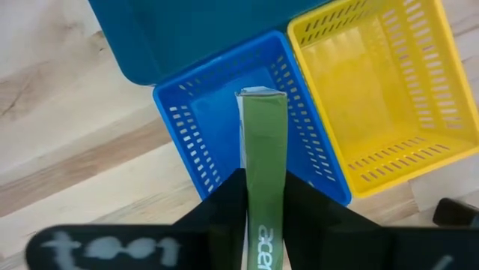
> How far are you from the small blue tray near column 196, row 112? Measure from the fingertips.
158 mm
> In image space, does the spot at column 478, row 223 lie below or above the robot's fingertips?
below
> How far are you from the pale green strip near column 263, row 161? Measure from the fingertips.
30 mm
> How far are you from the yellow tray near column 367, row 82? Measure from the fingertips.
193 mm
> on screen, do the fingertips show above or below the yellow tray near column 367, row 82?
below
